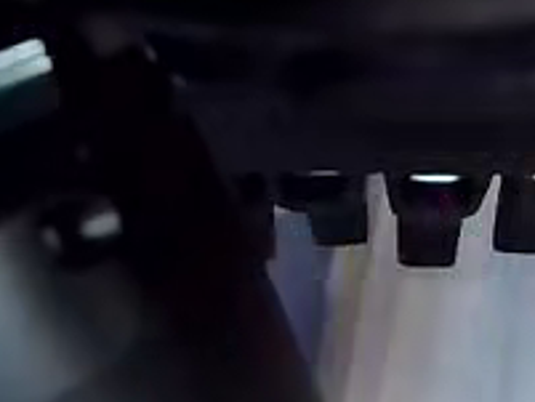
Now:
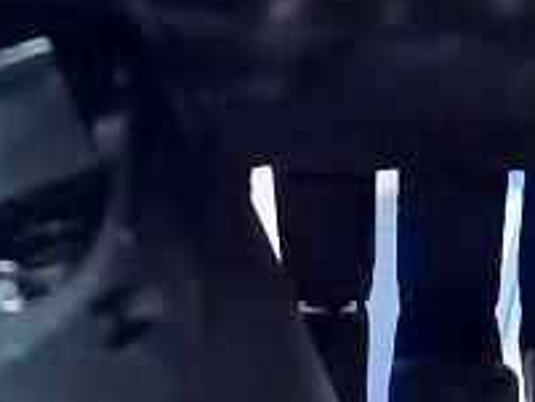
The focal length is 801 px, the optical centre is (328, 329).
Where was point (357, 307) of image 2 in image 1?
moved
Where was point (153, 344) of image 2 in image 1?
on the gripper
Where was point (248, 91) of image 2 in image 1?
on the gripper
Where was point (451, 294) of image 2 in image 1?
moved
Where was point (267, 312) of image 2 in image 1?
on the gripper
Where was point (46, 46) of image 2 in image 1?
on the gripper
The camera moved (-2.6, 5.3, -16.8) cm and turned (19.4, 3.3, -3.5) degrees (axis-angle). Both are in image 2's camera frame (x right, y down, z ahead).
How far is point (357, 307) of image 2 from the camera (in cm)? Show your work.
In image 1: it moved, so can't triangulate
Depth by eye ≈ 14.2 cm
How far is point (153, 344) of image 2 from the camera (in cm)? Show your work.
In image 1: it moves with the camera, so can't triangulate
Depth by eye ≈ 4.8 cm
